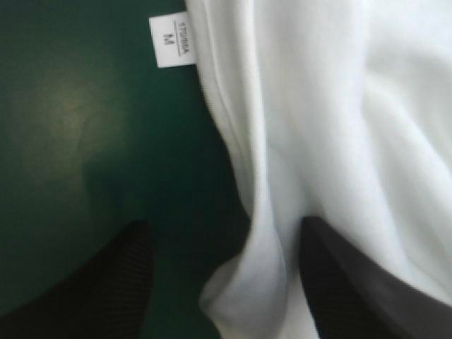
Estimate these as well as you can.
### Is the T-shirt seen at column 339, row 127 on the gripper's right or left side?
right

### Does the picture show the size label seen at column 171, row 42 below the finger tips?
no

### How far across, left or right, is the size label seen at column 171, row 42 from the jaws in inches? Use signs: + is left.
+0.7

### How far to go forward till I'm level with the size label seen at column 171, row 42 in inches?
0.4

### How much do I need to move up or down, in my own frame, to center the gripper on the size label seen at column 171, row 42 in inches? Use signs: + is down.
-2.6

